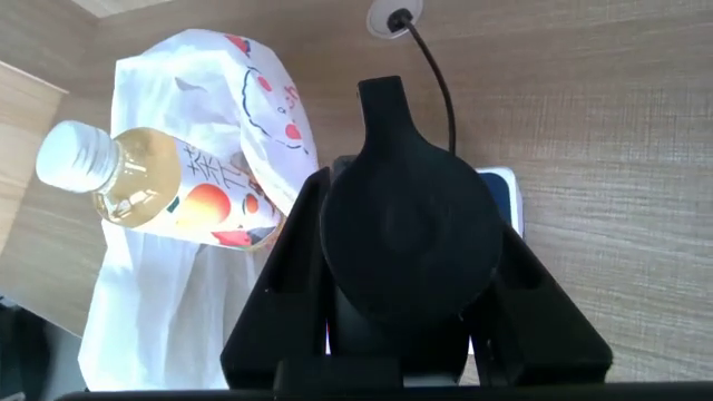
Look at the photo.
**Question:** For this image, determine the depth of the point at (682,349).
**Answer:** 0.208 meters

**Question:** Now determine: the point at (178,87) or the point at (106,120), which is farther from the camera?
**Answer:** the point at (106,120)

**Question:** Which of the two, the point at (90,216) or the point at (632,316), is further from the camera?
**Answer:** the point at (90,216)

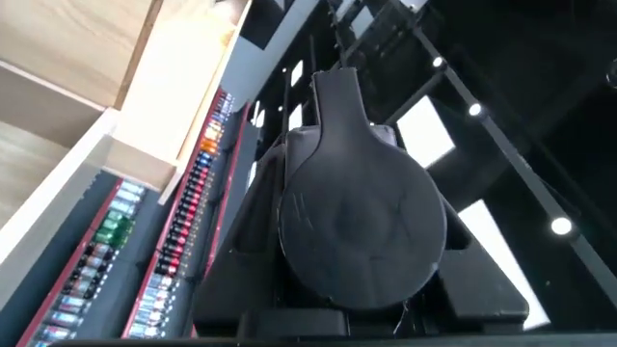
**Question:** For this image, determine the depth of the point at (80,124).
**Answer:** 0.674 meters

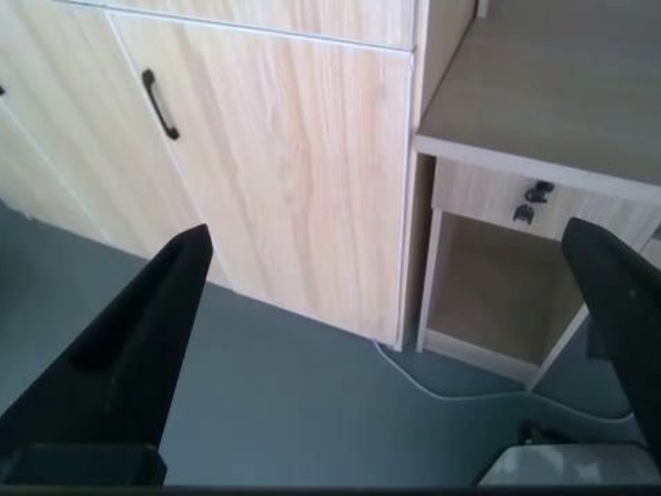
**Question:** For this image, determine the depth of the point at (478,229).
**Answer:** 1.100 meters

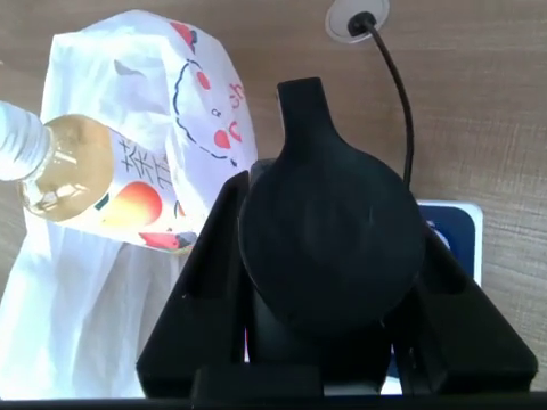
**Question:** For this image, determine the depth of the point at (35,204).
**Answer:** 0.224 meters

